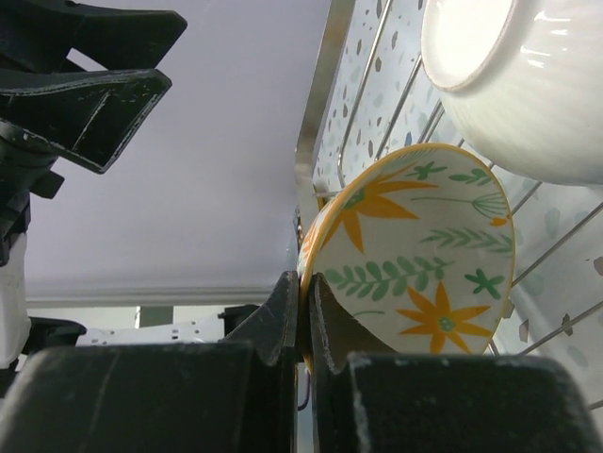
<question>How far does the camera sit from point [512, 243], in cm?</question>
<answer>17.7</answer>
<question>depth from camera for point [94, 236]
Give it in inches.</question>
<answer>28.8</answer>
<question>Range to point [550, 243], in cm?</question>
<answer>19.6</answer>
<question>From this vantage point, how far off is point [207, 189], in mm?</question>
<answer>702</answer>
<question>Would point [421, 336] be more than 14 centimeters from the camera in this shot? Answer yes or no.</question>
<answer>Yes.</answer>
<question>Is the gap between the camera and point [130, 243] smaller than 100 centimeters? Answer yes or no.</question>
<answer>Yes.</answer>
